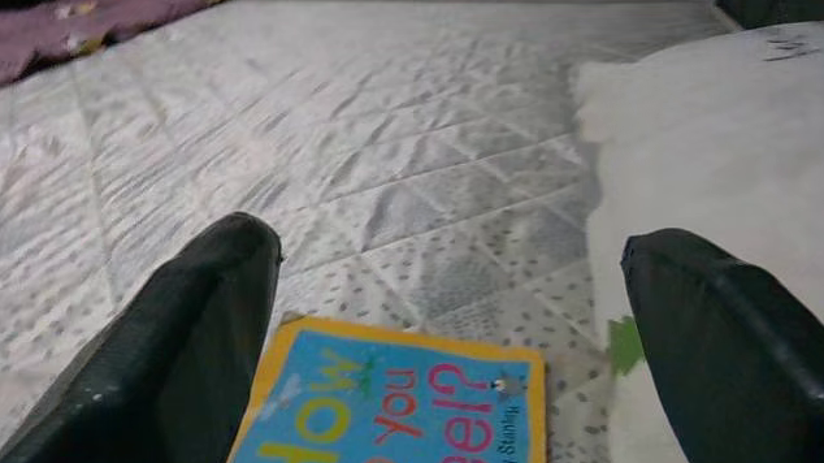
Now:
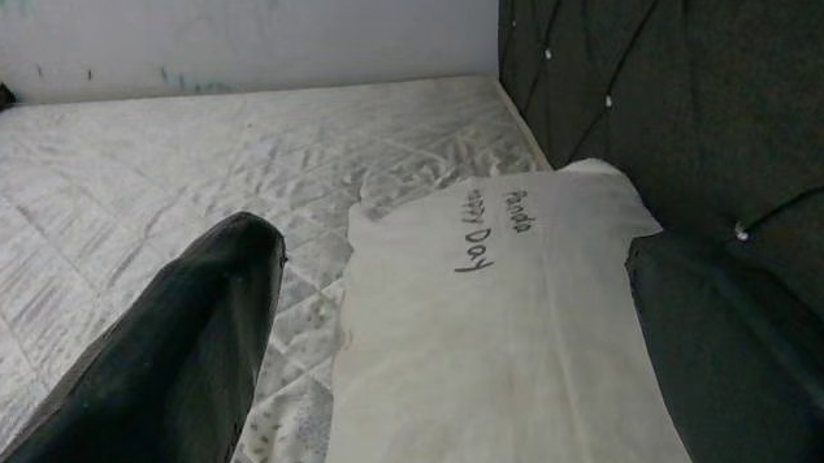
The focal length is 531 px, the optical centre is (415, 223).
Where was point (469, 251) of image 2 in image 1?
[780, 47]
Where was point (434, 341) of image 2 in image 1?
[752, 107]
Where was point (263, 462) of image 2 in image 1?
[497, 253]
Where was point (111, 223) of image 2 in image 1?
[326, 78]
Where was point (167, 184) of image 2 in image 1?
[374, 57]
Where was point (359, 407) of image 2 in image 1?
[653, 165]
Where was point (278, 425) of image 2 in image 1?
[509, 231]
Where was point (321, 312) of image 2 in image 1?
[542, 158]
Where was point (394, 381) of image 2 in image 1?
[701, 139]
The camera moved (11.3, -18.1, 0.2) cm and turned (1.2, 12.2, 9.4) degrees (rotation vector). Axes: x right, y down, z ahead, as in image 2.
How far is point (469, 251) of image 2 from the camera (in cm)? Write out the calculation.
Same point in image 1: (780, 47)
Lens distortion: small
Corrected for the turn = (780, 47) rotated by (-1.2, -12.2, -9.4) degrees = (604, 35)
Shift in y = 35 - 251 = -216 px
Pixels from centre = 35 - 223 = -188 px
Depth = (focal length · move down - pixels from centre · move ahead) / shift = (531 · (-18.1) - (-188) · 0.2) / (-216) = (-9611.1 - (-37.6)) / (-216) = -9573.5 / (-216) = 44.3 cm
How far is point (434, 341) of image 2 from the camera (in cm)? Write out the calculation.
Same point in image 1: (752, 107)
Lens distortion: small
Corrected for the turn = (752, 107) rotated by (-1.2, -12.2, -9.4) degrees = (590, 90)
Shift in y = 90 - 341 = -251 px
Pixels from centre = 90 - 223 = -133 px
Depth = (focal length · move down - pixels from centre · move ahead) / shift = (531 · (-18.1) - (-133) · 0.2) / (-251) = (-9611.1 - (-26.6)) / (-251) = -9584.5 / (-251) = 38.2 cm
